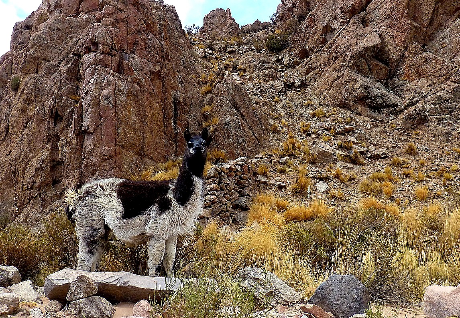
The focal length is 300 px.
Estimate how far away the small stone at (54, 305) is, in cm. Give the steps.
Endpoints: (43, 307), (62, 305)
Real size: about 19.4 cm
Size in the image = sqrt((62 - 43)^2 + (307 - 305)^2) = 19 px
Distance = focal length * real size / size in the image = 300 * 19.4 / 19 = 306.3 cm
